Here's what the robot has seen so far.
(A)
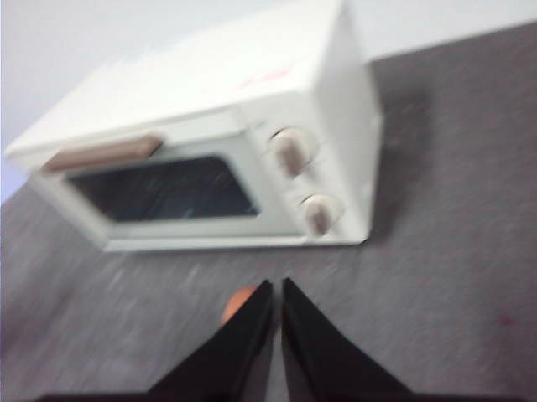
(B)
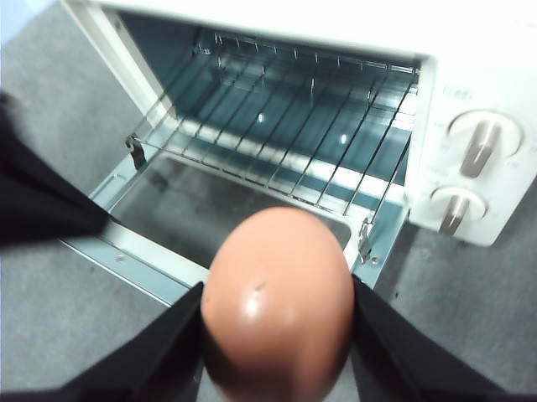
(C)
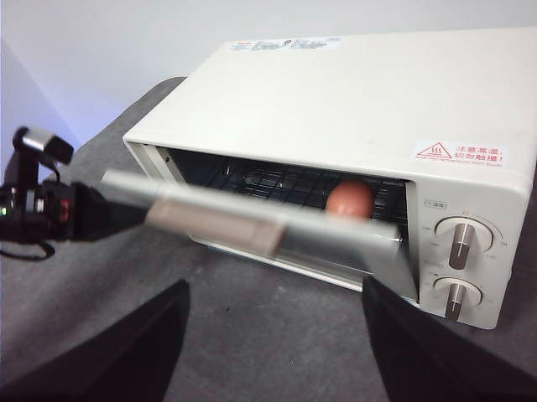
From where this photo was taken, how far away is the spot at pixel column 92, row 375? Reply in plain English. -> Its depth is about 0.071 meters.
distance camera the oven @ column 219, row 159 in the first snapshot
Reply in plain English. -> The oven @ column 219, row 159 in the first snapshot sits about 0.337 meters away.
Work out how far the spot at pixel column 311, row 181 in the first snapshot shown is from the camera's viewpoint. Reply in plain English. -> 0.321 meters.
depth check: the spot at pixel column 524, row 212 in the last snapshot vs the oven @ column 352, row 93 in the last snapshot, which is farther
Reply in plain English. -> The oven @ column 352, row 93 in the last snapshot is the more distant one.
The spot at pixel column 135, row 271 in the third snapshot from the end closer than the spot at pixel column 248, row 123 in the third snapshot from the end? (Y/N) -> N
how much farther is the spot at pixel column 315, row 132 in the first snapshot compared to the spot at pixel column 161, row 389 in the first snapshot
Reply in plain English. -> The spot at pixel column 315, row 132 in the first snapshot sits 0.215 meters further back.
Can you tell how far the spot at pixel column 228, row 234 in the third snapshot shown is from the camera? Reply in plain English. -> The camera is 0.307 meters from the spot at pixel column 228, row 234 in the third snapshot shown.
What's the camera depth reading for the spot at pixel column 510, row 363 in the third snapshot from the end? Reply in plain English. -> It's 0.273 meters away.
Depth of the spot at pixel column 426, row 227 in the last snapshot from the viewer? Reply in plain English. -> Close to 0.274 meters.
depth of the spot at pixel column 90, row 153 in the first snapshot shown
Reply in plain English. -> Around 0.345 meters.
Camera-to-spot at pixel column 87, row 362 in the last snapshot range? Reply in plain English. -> Roughly 0.075 meters.
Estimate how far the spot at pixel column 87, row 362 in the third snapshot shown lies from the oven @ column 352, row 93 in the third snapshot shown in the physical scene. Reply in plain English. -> About 0.305 meters.
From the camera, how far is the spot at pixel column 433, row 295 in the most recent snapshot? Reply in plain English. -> About 0.332 meters from the camera.
